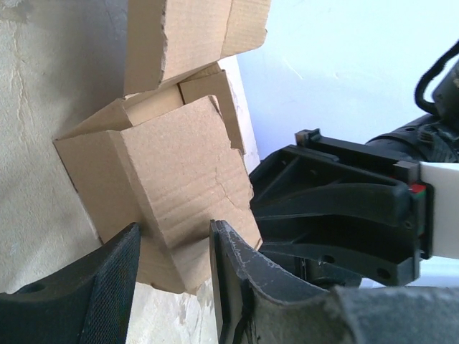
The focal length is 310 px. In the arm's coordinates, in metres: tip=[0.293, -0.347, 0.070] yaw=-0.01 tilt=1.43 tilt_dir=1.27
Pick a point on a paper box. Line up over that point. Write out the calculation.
Paper box: pixel (158, 173)
Going straight down, the gripper lands at: (179, 225)
Gap right in the picture: about -0.021 m
Gap up in the picture: about 0.019 m
Picture right, in the arm's axes = (cos(yaw), sin(yaw)) = (cos(-0.01), sin(-0.01)) = (1.000, -0.010)
Picture up, in the arm's axes = (-sin(yaw), cos(yaw)) = (0.010, 1.000)
Move = gap right * picture right + gap up * picture up = -0.021 * (1.000, -0.010) + 0.019 * (0.010, 1.000) = (-0.021, 0.019) m
Target = tip + move = (0.293, -0.347) + (-0.021, 0.019) = (0.272, -0.328) m
Distance to move = sqrt((-0.021)^2 + 0.019^2) = 0.028 m
Lined up already (within 0.02 m)? 0.028 >= 0.02, so no
